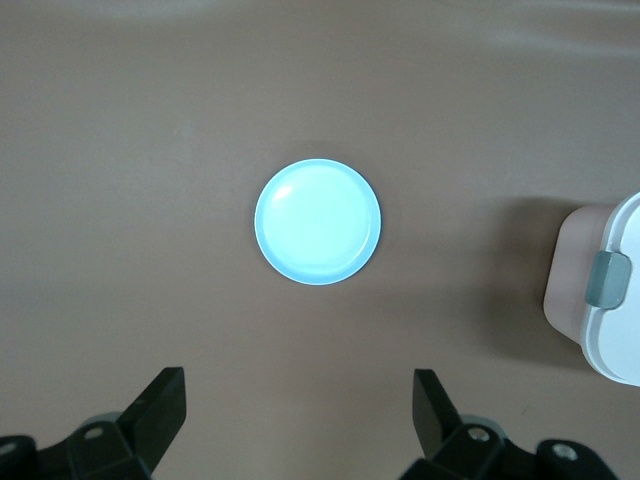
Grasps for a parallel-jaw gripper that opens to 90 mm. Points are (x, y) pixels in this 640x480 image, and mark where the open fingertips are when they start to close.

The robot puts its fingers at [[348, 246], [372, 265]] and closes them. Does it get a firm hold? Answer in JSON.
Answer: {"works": true}

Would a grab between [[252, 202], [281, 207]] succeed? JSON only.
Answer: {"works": true}

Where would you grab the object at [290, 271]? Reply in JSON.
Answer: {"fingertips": [[352, 216], [388, 213]]}

